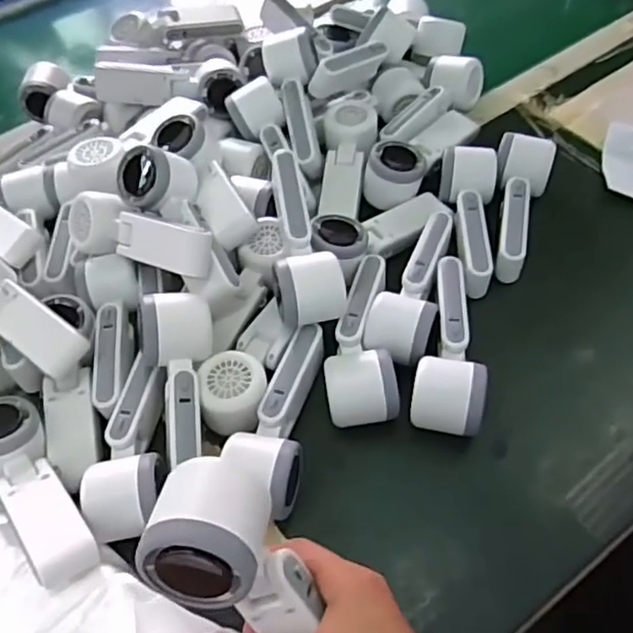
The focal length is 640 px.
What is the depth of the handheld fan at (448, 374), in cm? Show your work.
Edges: (459, 259), (425, 430)
True size ~ 14.8 cm
Size in the image = sqrt((459 - 425)**2 + (430 - 259)**2) = 174 px
Distance = focal length * true size / size in the image = 640 * 14.8 / 174 = 54.4 cm
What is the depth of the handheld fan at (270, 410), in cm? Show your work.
Edges: (307, 325), (273, 519)
True size ~ 15.7 cm
Size in the image = sqrt((307 - 273)**2 + (519 - 325)**2) = 197 px
Distance = focal length * true size / size in the image = 640 * 15.7 / 197 = 51.0 cm
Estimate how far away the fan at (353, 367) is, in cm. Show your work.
Edges: (364, 256), (382, 422)
True size ~ 14.3 cm
Size in the image = sqrt((382 - 364)**2 + (422 - 256)**2) = 167 px
Distance = focal length * true size / size in the image = 640 * 14.3 / 167 = 54.8 cm
